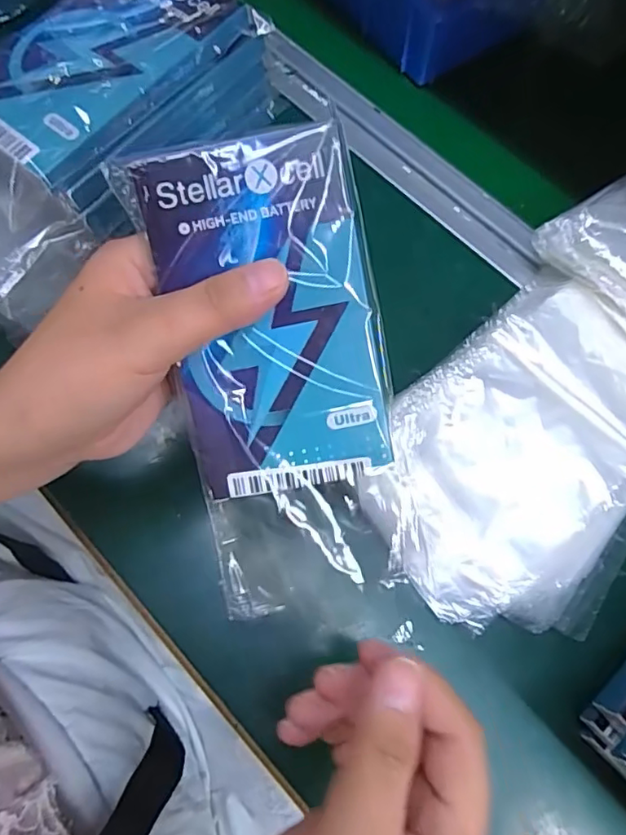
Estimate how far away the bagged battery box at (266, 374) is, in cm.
23.2
